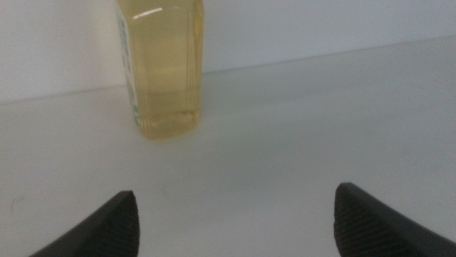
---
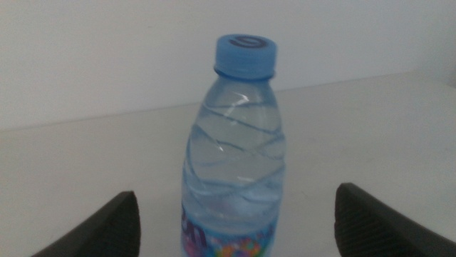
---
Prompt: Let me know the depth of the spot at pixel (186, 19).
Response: The scene depth at the spot at pixel (186, 19) is 407 mm.

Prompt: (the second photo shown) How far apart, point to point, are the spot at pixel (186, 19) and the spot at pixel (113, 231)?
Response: The actual distance between the spot at pixel (186, 19) and the spot at pixel (113, 231) is close to 354 mm.

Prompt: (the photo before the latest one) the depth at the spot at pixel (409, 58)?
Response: Measured from the camera, the spot at pixel (409, 58) is 513 mm away.

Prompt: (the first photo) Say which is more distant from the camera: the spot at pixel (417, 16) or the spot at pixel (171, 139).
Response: Comparing how far the spot at pixel (417, 16) and the spot at pixel (171, 139) are from the camera, the farther is the spot at pixel (417, 16).

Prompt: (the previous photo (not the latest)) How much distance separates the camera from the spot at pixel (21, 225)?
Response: The distance from the camera to the spot at pixel (21, 225) is 244 mm.

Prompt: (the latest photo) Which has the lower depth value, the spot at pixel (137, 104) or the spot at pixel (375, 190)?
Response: Of the spot at pixel (137, 104) and the spot at pixel (375, 190), the shallower in depth is the spot at pixel (375, 190).

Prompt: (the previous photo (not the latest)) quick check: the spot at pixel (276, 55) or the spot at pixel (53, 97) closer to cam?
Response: Looking at the spot at pixel (276, 55) and the spot at pixel (53, 97), the camera sits closer to the spot at pixel (53, 97).

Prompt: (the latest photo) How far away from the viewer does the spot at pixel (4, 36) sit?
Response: The distance between the camera and the spot at pixel (4, 36) comes out to 333 mm.

